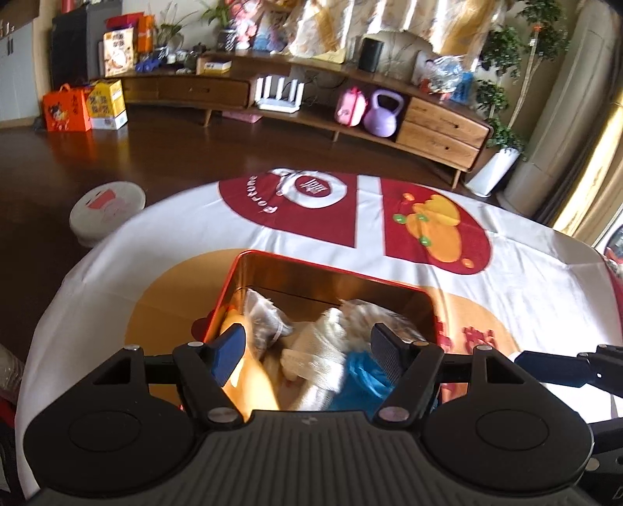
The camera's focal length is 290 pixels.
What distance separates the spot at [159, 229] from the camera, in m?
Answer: Seen from the camera, the spot at [159, 229] lies at a depth of 0.328 metres.
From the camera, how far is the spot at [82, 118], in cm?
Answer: Measured from the camera, the spot at [82, 118] is 131.8 centimetres away.
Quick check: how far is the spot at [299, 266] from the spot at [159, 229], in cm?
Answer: The distance from the spot at [299, 266] to the spot at [159, 229] is 19.6 centimetres.
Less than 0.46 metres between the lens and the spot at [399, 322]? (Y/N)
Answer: Y
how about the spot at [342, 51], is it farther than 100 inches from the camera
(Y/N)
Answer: N
